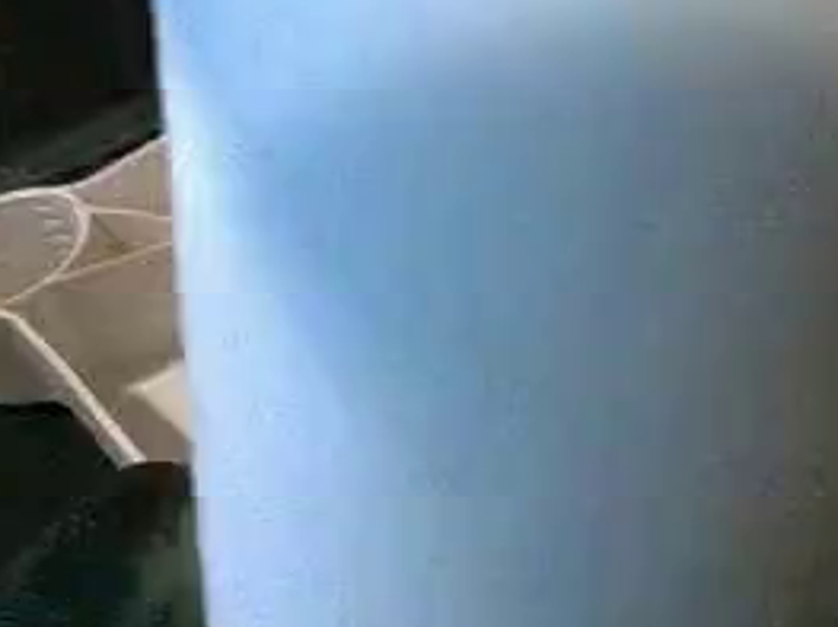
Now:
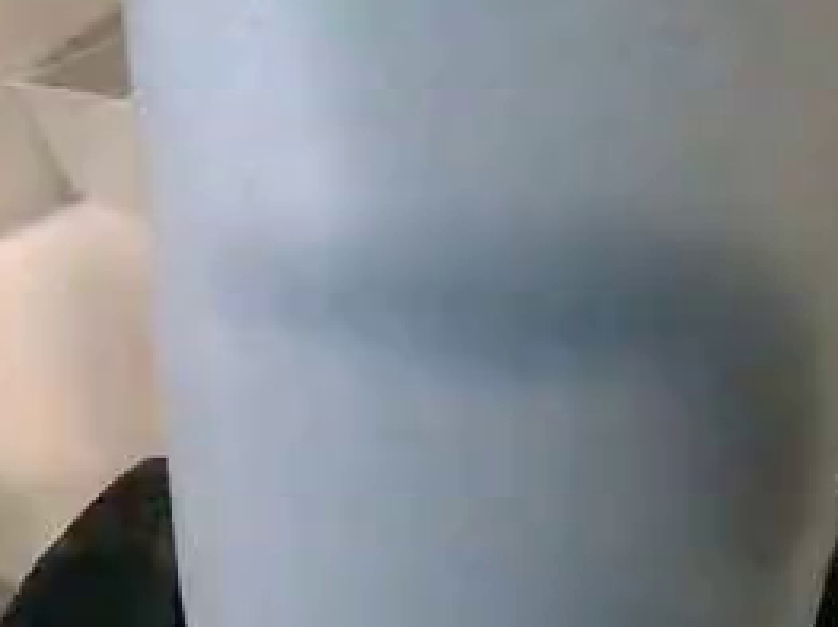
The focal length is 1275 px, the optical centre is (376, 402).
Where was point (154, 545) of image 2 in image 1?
on the gripper
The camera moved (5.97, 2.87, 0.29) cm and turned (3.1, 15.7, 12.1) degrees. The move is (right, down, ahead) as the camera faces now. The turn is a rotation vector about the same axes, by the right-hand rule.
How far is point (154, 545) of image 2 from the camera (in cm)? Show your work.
In image 1: it moves with the camera, so can't triangulate
Depth ≈ 7.8 cm
